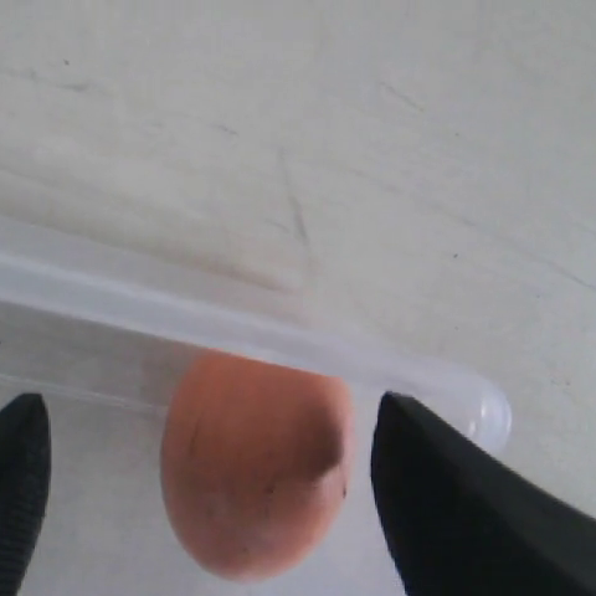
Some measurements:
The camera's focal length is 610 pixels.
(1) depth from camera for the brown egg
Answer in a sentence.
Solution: The brown egg is at a depth of 12.2 centimetres.
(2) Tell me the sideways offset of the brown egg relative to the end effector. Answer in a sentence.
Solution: Taken left-right from the claw, the brown egg is located 0.7 centimetres right.
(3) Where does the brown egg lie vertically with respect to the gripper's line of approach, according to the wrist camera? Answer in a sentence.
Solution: Aligning the fingers with the brown egg, as seen in the wrist camera, takes a vertical move of 0.6 centimetres down.
